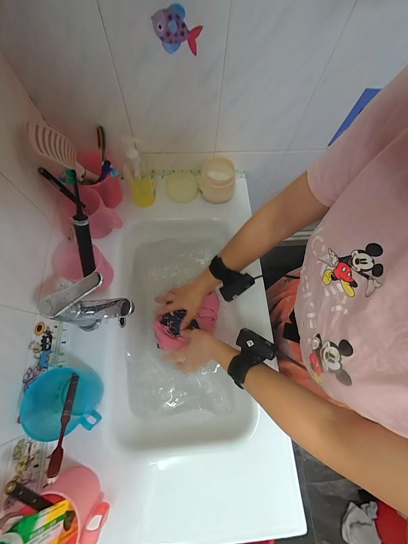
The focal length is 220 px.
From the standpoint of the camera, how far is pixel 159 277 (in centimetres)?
60.0

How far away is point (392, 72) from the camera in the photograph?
0.453 meters

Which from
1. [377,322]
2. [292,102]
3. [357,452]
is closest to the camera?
[377,322]

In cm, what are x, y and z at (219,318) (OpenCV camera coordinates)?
(4.2, 12.2, 57.9)

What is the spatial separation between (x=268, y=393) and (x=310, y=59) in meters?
0.598

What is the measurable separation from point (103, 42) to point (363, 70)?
482 millimetres

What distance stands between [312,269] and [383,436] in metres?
0.180

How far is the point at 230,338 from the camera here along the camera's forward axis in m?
0.545

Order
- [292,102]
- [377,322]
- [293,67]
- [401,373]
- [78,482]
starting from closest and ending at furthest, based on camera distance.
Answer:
[401,373] < [377,322] < [78,482] < [293,67] < [292,102]

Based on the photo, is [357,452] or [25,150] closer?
[357,452]

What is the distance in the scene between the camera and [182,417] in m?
0.491

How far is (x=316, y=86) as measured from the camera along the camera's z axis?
1.504 ft

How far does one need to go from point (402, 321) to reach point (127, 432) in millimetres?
503

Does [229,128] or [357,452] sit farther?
[229,128]

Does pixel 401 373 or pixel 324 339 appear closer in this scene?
pixel 401 373

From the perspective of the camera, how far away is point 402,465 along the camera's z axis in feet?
0.634

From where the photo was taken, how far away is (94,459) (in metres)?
0.409

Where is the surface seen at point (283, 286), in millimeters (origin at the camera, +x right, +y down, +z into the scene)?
(206, 38, 571)

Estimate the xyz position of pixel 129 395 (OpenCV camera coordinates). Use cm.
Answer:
(-16.4, 27.4, 48.8)

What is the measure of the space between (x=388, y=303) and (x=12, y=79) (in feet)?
2.137

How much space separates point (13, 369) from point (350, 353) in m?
0.485

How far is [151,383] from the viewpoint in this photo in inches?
20.18

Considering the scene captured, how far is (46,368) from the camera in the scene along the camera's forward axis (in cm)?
43.1
